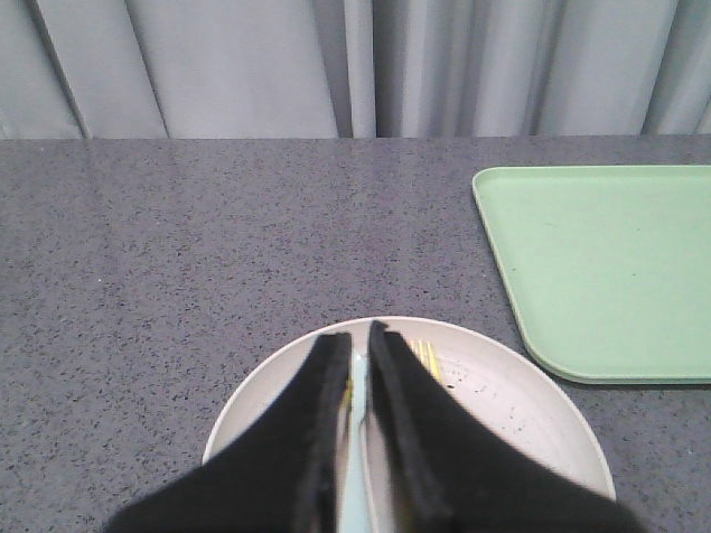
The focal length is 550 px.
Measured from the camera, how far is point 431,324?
1.153 feet

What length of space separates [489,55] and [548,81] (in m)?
0.08

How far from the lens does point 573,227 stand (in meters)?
0.47

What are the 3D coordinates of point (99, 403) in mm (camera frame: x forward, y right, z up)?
(339, -155, -83)

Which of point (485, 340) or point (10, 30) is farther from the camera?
point (10, 30)

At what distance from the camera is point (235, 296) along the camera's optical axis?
415 millimetres

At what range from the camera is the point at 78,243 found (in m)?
0.47

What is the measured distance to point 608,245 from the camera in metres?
0.45

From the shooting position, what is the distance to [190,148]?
60.9cm

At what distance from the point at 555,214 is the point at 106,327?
14.85 inches

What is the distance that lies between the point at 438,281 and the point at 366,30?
0.29 meters

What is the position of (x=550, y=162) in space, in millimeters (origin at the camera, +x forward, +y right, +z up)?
(573, 204, 109)

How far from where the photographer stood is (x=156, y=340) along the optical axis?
0.38 metres

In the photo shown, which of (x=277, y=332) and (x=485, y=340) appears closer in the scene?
(x=485, y=340)

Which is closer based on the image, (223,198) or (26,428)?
(26,428)

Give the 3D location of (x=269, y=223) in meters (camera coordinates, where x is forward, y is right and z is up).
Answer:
(0.491, -0.077, 0.039)

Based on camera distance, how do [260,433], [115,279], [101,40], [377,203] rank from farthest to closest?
1. [101,40]
2. [377,203]
3. [115,279]
4. [260,433]

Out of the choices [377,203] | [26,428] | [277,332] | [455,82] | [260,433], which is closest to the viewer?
[260,433]

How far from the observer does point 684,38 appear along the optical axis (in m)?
0.58

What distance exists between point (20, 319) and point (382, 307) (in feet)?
0.85

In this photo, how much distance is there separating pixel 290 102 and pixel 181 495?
1.910ft

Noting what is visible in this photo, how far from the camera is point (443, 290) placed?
0.42 metres

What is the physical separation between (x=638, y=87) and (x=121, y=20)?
1.808ft
